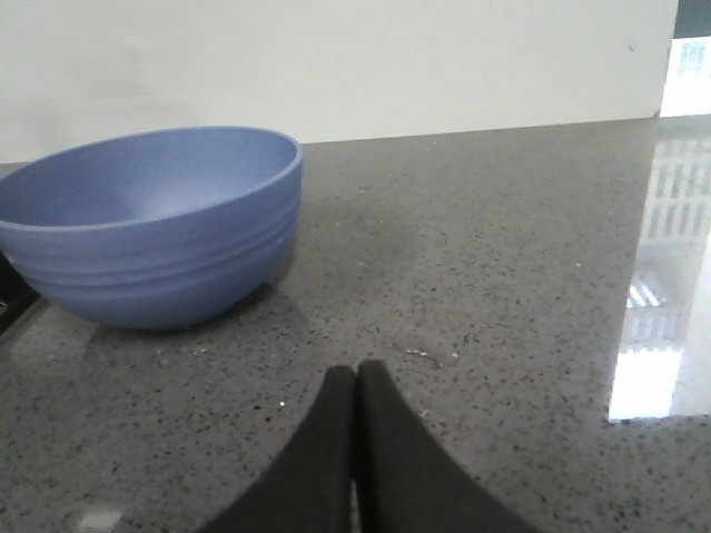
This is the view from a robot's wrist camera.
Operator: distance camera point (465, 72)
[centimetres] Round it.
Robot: 54 cm.
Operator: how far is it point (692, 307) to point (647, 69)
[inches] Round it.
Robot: 15 in.
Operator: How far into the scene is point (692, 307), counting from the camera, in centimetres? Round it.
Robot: 26 cm.
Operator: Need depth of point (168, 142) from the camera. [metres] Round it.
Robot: 0.33 m.
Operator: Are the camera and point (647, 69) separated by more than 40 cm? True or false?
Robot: True.
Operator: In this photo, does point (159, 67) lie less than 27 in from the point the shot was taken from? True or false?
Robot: True.
